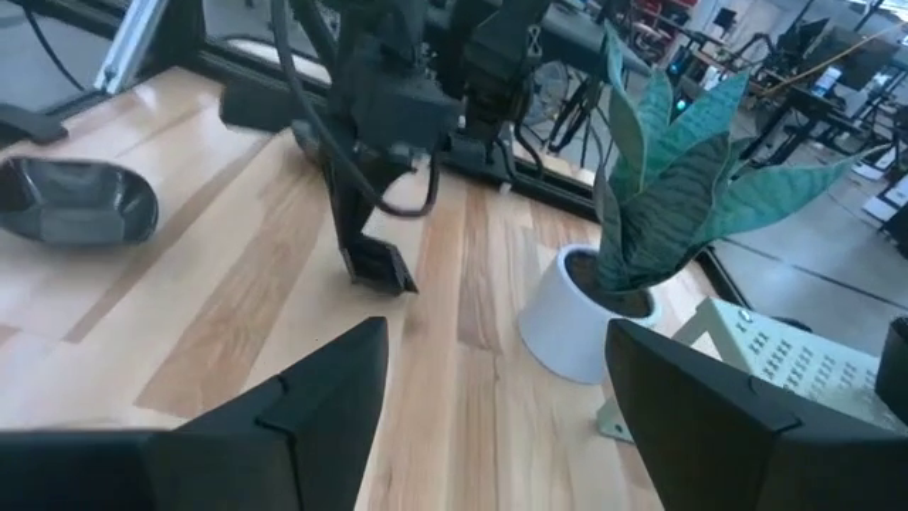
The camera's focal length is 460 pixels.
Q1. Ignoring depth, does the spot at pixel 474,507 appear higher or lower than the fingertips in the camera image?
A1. Lower.

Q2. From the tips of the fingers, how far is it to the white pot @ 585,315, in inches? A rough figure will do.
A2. About 10 inches.

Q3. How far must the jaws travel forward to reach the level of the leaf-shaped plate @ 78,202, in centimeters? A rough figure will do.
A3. About 21 centimeters.

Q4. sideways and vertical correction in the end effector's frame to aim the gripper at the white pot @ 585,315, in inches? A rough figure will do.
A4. Right: 3 inches and down: 4 inches.

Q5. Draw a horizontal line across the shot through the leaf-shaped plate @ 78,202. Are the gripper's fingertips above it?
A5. No.

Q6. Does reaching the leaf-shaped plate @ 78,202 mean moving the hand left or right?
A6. Left.

